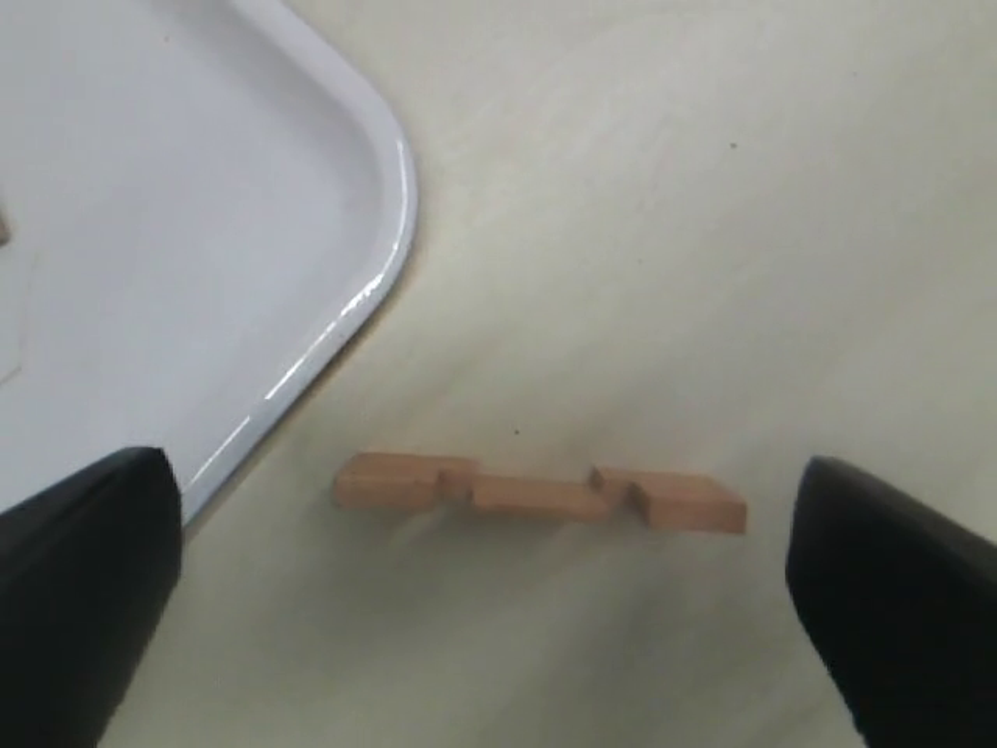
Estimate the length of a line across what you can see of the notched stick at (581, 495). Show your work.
Physical size ≈ 7.3 cm
Endpoints: (337, 478), (746, 507)
Size in pixels = √((746 - 337)² + (507 - 478)²) = 410 px
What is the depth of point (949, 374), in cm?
15.9
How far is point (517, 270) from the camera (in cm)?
16.0
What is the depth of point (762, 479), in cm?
16.0
